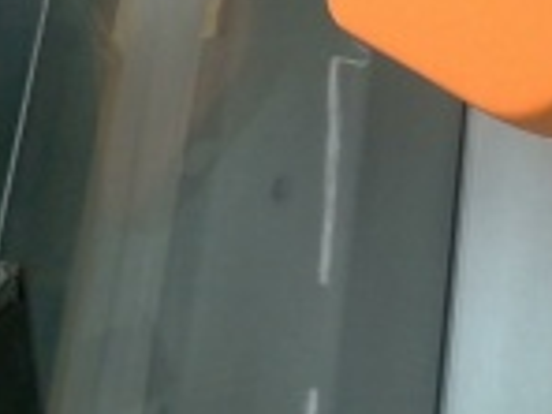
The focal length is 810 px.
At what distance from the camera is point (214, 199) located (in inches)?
11.69

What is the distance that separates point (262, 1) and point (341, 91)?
74mm

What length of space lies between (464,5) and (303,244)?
13.5cm

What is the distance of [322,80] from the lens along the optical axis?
0.25m

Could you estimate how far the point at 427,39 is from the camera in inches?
4.75

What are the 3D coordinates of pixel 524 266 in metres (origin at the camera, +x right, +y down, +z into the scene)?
(0.053, 0.013, 0.167)

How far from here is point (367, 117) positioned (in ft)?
0.75

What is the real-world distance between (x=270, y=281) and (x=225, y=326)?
0.03 m

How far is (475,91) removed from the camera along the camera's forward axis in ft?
0.35

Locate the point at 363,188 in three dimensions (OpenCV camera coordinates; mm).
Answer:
(25, -5, 223)

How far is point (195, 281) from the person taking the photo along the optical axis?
0.30 m

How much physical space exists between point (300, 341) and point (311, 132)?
0.07 m

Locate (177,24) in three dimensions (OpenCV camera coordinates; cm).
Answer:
(-4.0, -7.6, 34.6)

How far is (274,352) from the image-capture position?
24.3 cm

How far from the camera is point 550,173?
167mm

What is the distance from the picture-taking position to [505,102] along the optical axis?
4.02 inches

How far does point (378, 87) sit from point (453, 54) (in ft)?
0.38
